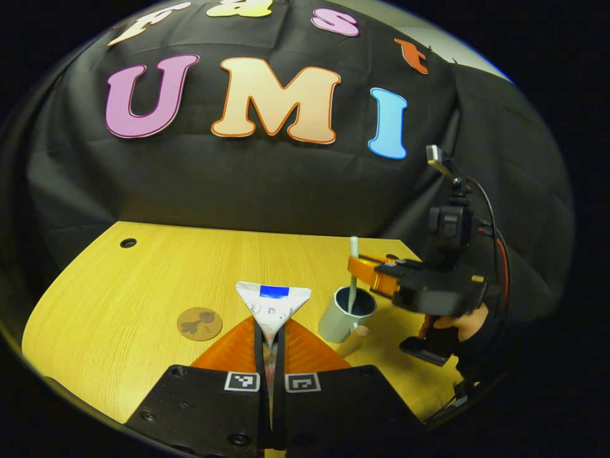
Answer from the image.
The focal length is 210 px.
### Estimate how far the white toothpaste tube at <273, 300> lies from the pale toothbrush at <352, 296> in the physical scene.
Around 17.4 cm, point to point.

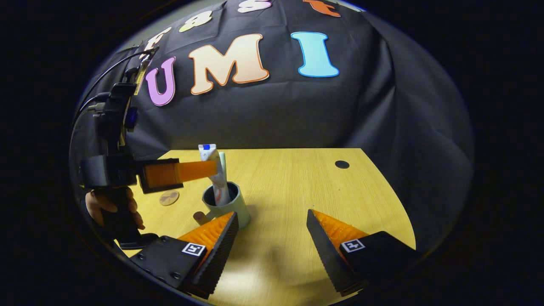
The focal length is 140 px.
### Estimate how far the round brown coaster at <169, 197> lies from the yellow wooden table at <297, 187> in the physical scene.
Around 41.0 cm, point to point.

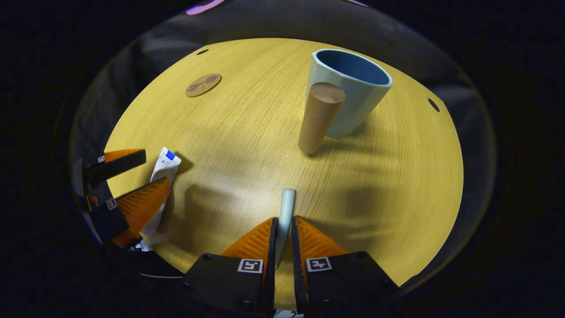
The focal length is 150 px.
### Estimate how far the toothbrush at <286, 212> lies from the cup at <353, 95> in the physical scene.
Around 13.5 cm, point to point.

